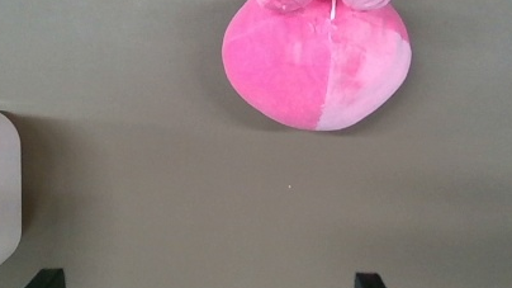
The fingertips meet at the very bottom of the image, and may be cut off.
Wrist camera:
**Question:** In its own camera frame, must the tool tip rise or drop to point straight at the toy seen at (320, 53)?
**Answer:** The gripper should go up.

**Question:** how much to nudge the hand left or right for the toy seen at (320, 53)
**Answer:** Approximately 7.6 centimetres right.

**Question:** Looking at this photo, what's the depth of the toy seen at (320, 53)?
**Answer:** About 42.9 centimetres.

